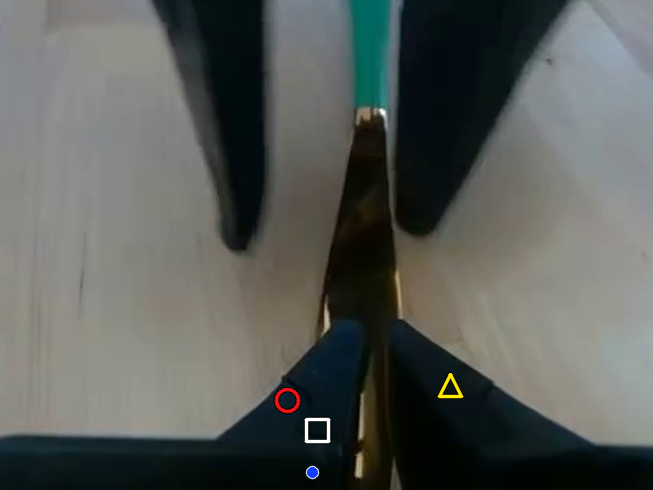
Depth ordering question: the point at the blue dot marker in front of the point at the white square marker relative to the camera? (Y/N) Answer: Y.
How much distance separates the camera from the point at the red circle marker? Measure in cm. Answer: 6.9
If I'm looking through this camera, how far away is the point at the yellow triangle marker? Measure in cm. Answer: 7.3
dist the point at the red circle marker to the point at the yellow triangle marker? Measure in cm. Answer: 2.4
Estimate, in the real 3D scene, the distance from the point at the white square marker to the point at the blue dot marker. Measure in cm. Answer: 2.7
